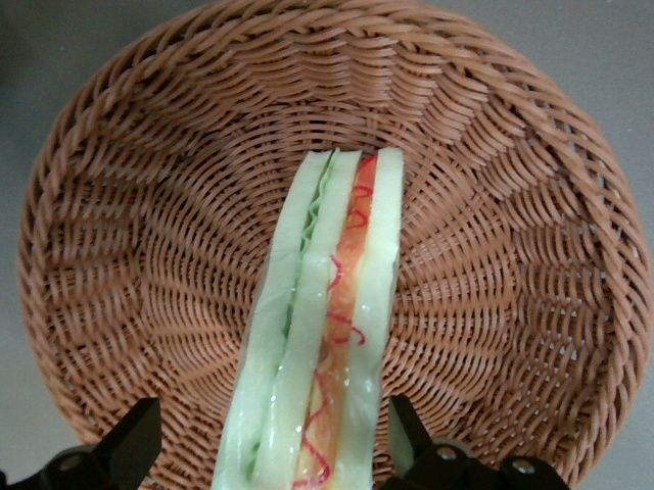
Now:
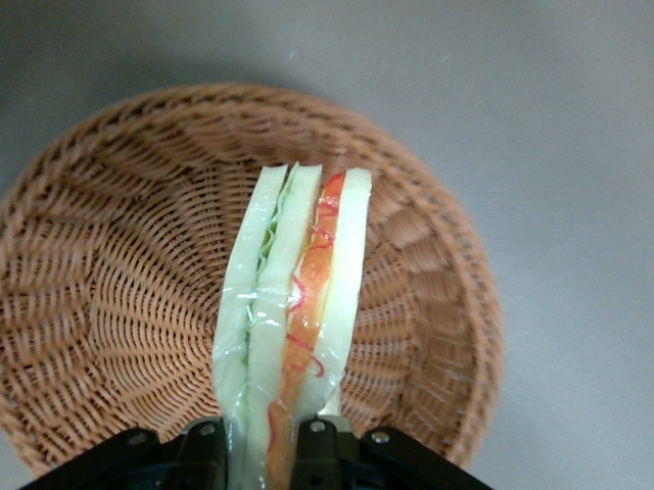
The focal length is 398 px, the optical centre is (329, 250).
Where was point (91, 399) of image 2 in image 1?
[149, 381]
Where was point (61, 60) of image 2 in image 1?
out of view
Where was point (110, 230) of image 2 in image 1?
[156, 193]
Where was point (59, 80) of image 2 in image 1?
[88, 20]
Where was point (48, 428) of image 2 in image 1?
[107, 411]
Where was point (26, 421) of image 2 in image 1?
[84, 404]
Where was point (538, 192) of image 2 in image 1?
out of view
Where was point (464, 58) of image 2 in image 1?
out of view
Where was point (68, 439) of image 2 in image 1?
hidden
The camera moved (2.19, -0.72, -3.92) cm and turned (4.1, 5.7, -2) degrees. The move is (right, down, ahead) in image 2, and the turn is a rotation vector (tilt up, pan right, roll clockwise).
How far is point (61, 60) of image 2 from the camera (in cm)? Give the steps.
Same point in image 1: out of view, so can't triangulate
Depth ≈ 24.0 cm
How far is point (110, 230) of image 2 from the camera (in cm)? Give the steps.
Same point in image 1: (156, 193)
Lens distortion: small
Corrected for the turn = (156, 193) rotated by (-4.1, -5.7, 2) degrees = (110, 213)
Disparity in y = 213 - 230 = -17 px
Pixels from centre = 213 - 250 = -37 px
Depth = (focal length * move down - pixels from centre * move ahead) / disparity = (398 * (-0.72) - (-37) * (-3.92)) / (-17) = (-286.56 - 145.04) / (-17) = -431.6 / (-17) = 25.4 cm
